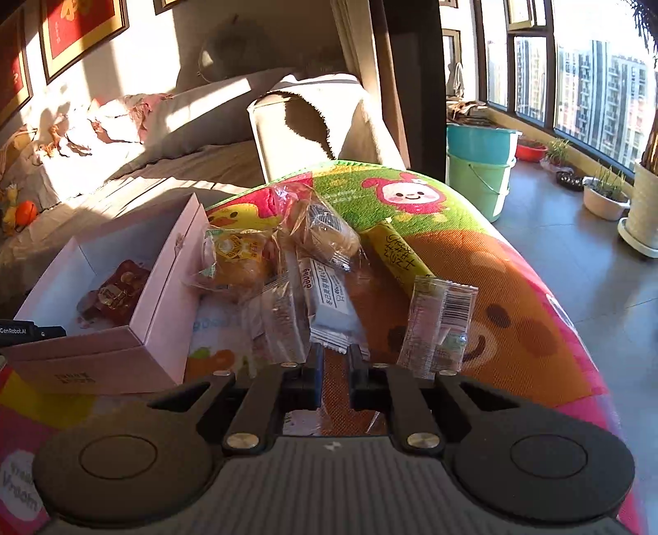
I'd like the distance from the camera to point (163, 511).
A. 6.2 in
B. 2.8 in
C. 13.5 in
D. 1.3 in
D
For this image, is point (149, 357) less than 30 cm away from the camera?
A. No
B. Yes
B
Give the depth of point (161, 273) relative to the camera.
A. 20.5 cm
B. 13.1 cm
A
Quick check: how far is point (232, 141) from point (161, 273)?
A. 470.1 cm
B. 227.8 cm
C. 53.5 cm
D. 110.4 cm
D
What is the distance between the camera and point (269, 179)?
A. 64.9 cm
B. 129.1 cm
A
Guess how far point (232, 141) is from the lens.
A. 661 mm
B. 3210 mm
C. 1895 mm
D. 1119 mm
D
